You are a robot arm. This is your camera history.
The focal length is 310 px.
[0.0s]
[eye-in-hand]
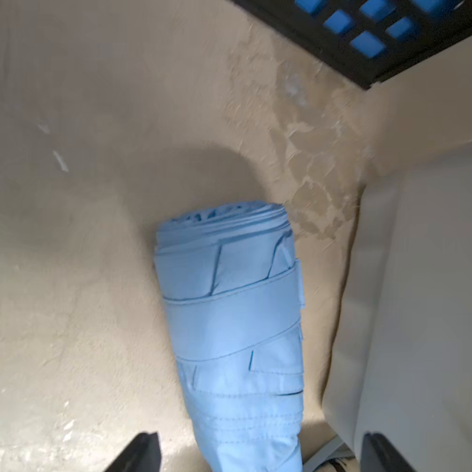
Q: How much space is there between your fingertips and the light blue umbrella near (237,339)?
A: 5.5 centimeters.
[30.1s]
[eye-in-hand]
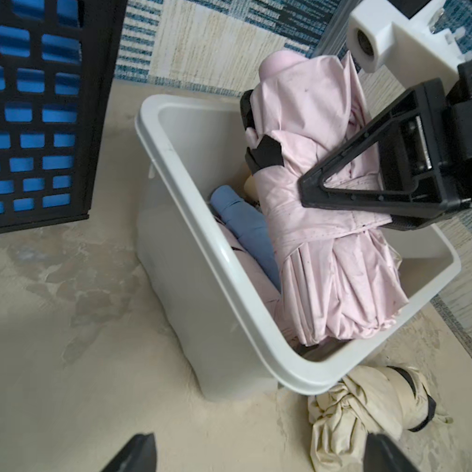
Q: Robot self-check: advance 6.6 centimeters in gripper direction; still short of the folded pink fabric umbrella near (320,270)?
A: Yes.
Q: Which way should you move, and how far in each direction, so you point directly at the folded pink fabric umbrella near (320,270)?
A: Right 3.4 centimeters / up 0.1 centimeters.
